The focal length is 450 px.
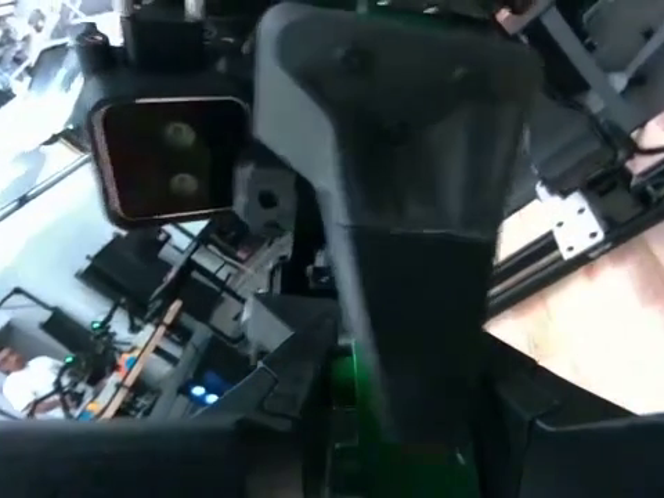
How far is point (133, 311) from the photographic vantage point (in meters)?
4.09

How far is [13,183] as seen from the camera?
4.48 metres

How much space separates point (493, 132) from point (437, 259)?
0.093 ft

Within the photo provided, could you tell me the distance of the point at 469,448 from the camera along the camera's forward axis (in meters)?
0.07

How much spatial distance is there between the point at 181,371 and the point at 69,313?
1368mm

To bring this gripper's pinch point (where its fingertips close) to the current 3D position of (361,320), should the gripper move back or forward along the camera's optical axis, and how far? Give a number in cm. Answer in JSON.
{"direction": "back", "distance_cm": 3.7}

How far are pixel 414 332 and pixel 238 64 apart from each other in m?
0.10

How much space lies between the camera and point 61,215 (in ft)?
15.09

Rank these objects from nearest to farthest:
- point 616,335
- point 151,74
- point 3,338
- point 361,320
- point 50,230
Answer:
point 361,320
point 151,74
point 616,335
point 3,338
point 50,230

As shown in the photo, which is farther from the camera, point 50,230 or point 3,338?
point 50,230

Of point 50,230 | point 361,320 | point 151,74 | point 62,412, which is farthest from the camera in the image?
point 50,230

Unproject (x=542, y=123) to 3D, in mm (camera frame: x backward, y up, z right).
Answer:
(-462, 130, 220)

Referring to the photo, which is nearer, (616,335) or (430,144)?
(430,144)

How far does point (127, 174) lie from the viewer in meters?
0.14

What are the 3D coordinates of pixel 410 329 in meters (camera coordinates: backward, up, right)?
(-0.072, -0.013, 0.013)

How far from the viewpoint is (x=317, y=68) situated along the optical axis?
0.08m

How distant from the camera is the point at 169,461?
3.6cm

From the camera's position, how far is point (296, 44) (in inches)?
3.25

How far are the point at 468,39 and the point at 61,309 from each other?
16.099 feet

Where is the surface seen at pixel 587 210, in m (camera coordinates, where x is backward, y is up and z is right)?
(-0.550, 0.047, 0.318)

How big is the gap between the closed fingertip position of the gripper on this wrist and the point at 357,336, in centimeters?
3.6

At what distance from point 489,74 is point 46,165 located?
5560 mm

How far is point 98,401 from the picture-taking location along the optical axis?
342.3 cm

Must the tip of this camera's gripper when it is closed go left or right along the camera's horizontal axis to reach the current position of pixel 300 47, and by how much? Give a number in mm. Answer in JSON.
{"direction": "left", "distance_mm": 18}

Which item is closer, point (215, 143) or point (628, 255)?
point (215, 143)

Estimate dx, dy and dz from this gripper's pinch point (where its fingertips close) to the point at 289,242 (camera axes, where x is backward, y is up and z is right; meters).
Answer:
(-0.050, 0.022, -0.027)

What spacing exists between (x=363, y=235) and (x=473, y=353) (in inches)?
1.04
